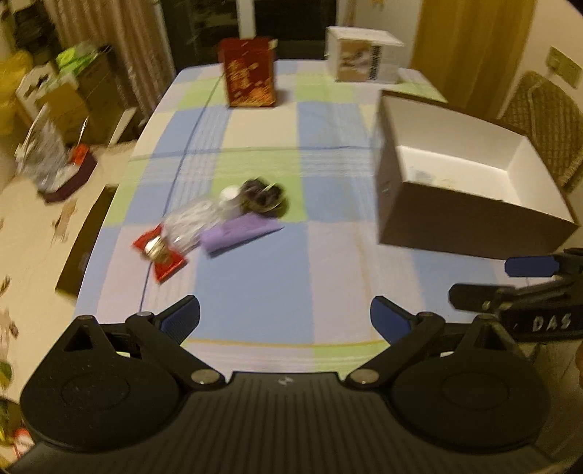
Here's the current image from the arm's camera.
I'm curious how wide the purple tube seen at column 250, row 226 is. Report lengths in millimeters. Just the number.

33

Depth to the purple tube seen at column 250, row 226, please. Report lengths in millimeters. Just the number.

362

